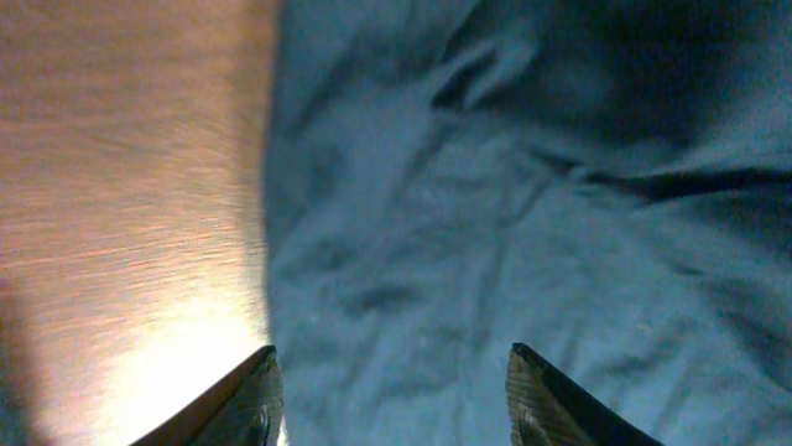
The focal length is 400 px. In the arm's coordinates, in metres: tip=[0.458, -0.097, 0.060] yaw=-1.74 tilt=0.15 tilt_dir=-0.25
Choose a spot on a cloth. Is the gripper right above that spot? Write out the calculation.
Cloth: pixel (529, 160)
Where the gripper would land: (393, 258)
Error right in the image ≈ 0.049 m
Error up in the image ≈ 0.040 m
Image right, in the arm's axes = (cos(yaw), sin(yaw)) = (cos(-1.74), sin(-1.74)) = (-0.168, -0.986)
Image up, in the arm's axes = (-sin(yaw), cos(yaw)) = (0.986, -0.168)
Move = error right × image right + error up × image up = 0.049 × (-0.168, -0.986) + 0.040 × (0.986, -0.168) = (0.031, -0.055) m
New position = tip + move = (0.458, -0.097) + (0.031, -0.055) = (0.489, -0.152) m
Length of the move = √(0.031² + (-0.055)²) = 0.063 m
Lined up (within 0.02 m)? 0.063 ≥ 0.02, so no
